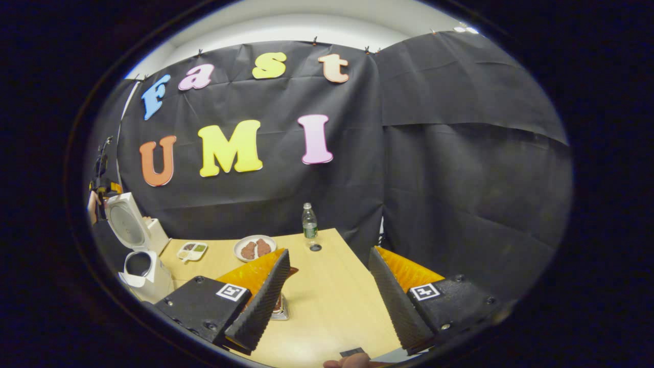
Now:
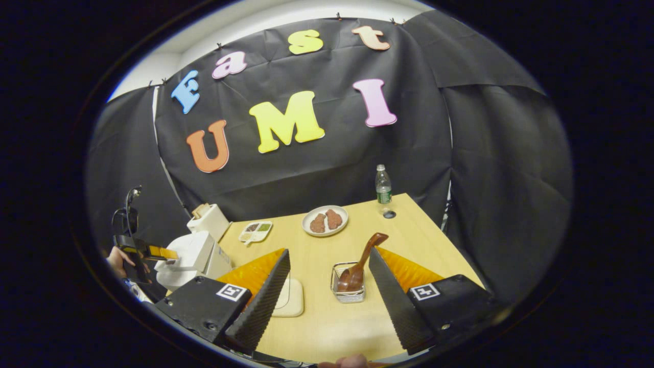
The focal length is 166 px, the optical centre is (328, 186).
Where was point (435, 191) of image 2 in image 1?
[367, 226]
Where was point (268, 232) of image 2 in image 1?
[203, 253]
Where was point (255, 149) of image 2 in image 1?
[197, 172]
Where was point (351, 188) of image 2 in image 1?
[282, 219]
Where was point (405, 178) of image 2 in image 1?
[337, 213]
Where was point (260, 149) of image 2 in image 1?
[201, 173]
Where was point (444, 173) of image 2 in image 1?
[376, 209]
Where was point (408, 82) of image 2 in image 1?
[354, 119]
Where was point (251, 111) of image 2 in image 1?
[200, 132]
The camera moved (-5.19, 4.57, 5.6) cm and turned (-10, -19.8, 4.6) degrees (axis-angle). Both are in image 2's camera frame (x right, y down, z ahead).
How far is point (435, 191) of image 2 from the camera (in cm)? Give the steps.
Match in image 1: (367, 226)
Lens distortion: too large to triangulate
Depth ~ 88.8 cm
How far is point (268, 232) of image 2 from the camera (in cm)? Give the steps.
Match in image 1: (203, 253)
Lens distortion: too large to triangulate
Depth ~ 70.5 cm
